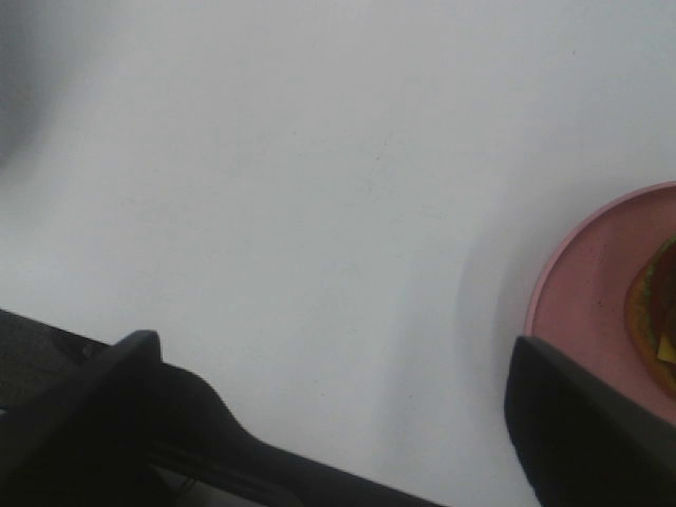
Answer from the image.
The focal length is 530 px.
Question: is point (495, 439) closer than 50 centimeters to the camera
Yes or no?
Answer: yes

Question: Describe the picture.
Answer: A mostly empty white tabletop is seen from above, with part of a pink plate holding a burger-like item at the right and dark gripper fingers along the bottom.

Question: Which is further off, the burger at (655, 312) or the round pink plate at (592, 285)?
Answer: the round pink plate

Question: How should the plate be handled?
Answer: Keep it level so the food stays on

Question: Guess how far point (496, 274) is from the lens. I need it in centimeters.
Answer: around 32.7 centimeters

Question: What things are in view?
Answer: White table, pink plate, burger-like food, dark gripper fingers

